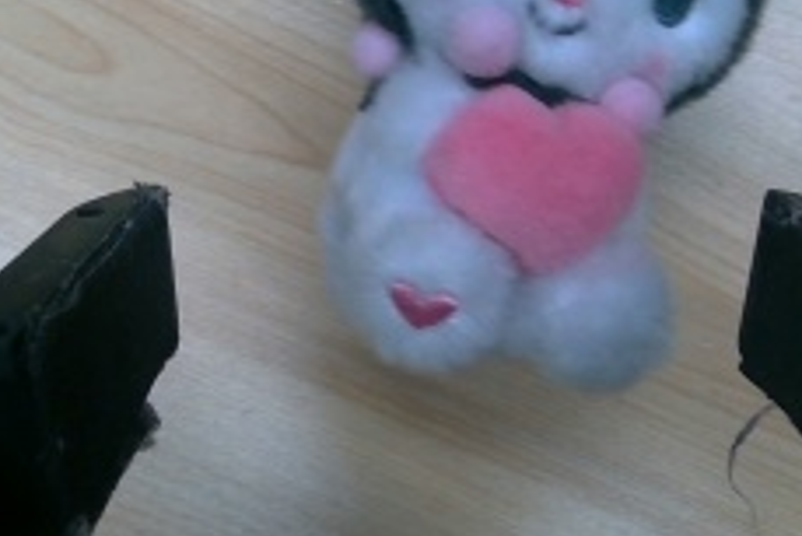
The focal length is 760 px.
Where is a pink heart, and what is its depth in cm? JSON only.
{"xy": [534, 166], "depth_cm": 10.2}
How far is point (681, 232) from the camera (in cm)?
15.4
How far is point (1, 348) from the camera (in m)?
0.06
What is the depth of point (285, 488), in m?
0.15
